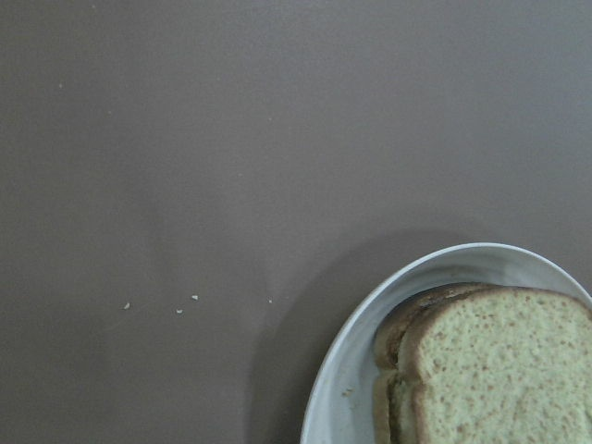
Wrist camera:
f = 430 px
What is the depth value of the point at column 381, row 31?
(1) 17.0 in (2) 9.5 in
2
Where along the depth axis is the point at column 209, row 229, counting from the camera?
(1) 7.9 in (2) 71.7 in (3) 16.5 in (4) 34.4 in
1
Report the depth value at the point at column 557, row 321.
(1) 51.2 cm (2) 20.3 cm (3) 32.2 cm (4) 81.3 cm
2
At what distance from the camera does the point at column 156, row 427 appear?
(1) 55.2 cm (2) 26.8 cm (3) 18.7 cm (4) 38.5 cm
3
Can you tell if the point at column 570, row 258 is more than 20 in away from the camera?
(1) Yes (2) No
2
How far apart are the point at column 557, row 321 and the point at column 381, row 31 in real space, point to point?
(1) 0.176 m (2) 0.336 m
1
